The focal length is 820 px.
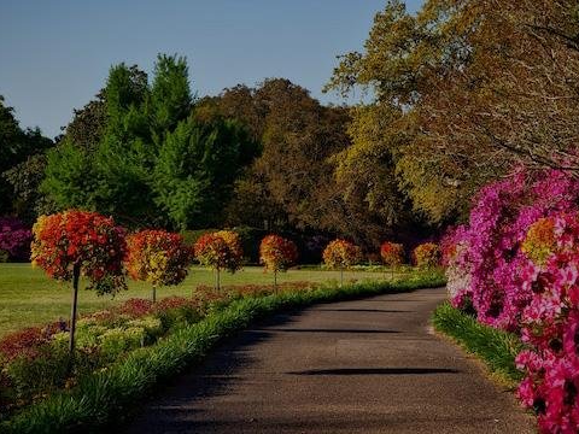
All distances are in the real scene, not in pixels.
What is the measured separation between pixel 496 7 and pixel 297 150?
152ft

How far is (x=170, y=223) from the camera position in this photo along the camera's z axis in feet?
210

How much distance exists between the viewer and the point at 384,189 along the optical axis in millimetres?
40435

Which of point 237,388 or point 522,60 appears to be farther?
point 522,60

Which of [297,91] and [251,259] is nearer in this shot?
[251,259]

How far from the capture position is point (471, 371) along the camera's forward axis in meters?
11.8

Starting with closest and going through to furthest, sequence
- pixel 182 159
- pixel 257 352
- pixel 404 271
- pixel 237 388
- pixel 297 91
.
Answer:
pixel 237 388 < pixel 257 352 < pixel 404 271 < pixel 182 159 < pixel 297 91

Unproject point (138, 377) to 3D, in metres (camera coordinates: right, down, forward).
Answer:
(-1.83, 1.94, 9.86)

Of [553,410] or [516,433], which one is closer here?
[553,410]

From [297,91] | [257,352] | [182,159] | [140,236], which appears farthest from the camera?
[297,91]

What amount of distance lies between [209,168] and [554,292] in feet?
187

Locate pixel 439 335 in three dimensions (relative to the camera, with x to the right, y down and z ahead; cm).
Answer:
(317, 251, 1717)

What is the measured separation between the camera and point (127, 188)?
6068 centimetres

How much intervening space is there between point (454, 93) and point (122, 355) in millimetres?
9007

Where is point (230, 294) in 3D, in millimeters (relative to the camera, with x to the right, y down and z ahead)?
(-1851, 2462, 25843)

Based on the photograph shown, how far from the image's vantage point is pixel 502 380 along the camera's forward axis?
425 inches

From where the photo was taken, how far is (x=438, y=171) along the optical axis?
2726 cm

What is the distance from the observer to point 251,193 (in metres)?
63.1

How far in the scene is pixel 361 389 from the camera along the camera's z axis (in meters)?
10.4

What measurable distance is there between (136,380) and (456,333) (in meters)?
7.95

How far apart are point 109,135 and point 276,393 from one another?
188 feet

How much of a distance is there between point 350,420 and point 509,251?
8.72m

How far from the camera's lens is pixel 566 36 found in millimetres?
11669
